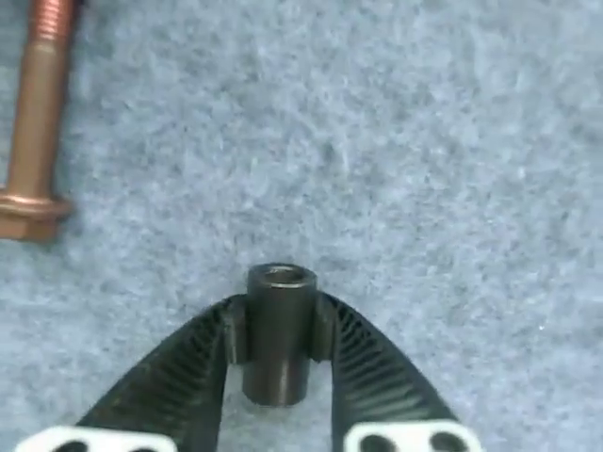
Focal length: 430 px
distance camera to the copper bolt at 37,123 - 100mm
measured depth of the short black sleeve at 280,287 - 102mm
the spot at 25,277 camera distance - 119mm
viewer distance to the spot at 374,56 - 104mm
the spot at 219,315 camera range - 108mm
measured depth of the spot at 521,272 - 119mm
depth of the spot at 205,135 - 109mm
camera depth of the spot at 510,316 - 123mm
